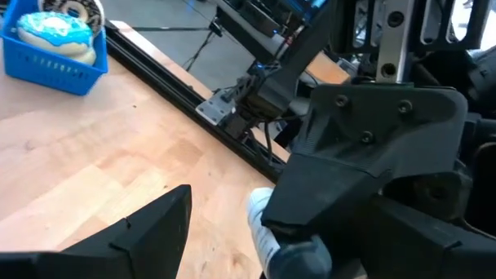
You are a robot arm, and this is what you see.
To set a block down between the blue-iced donut at (53,33) and the dark cap at (299,267) in the image, which side of the blue-iced donut at (53,33) should it go on, left or right?
right
Reading the picture downward from its upper edge, which comes last, the dark cap at (299,267) or the blue-iced donut at (53,33)?
the dark cap
Two claims: the dark cap at (299,267) is to the left of the blue-iced donut at (53,33), or the dark cap at (299,267) is to the right of the blue-iced donut at (53,33), from the camera's view. Which direction appears in the false claim: right or left?
left
